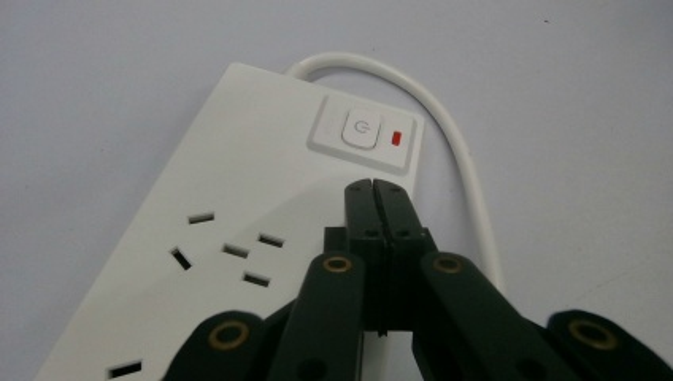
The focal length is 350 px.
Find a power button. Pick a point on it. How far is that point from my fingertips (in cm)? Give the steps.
Where the fingertips would meet: at (366, 213), depth: about 11.4 cm
Power button: at (362, 121), depth: about 13.3 cm
Ahead = object depth - fingertip depth = 13.3 - 11.4 = 1.9 cm
Right of the fingertips: about 0.0 cm
Down from the fingertips: about -3.4 cm
Distance = sqrt(ahead^2 + right^2 + down^2) = sqrt(1.9^2 + 0.0^2 + (-3.4)^2) = 3.9 cm
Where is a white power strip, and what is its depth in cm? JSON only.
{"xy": [288, 138], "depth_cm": 12.7}
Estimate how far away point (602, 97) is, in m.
0.197
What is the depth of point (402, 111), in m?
0.142
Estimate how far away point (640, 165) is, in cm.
17.6
